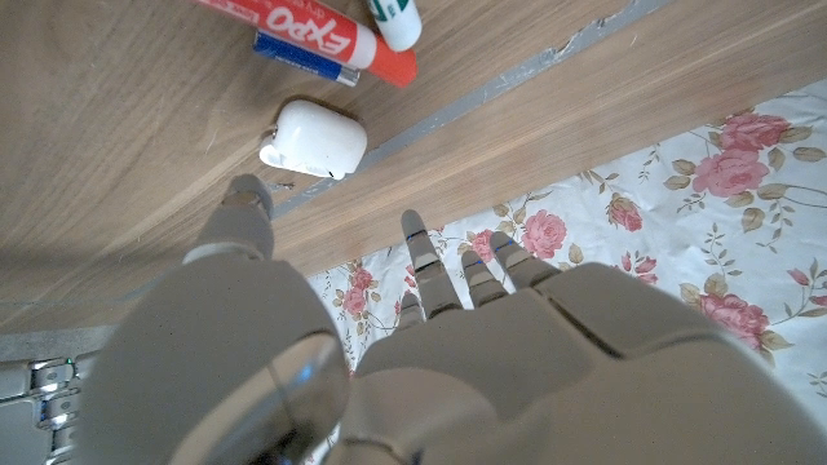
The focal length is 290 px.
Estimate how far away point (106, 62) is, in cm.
12.6
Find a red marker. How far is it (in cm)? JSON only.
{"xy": [310, 31], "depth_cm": 11.7}
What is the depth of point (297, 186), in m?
0.26
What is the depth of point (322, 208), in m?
0.32
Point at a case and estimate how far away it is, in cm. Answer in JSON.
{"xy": [312, 137], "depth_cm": 17.3}
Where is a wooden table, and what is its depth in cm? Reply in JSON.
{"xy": [116, 142], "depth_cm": 16.8}
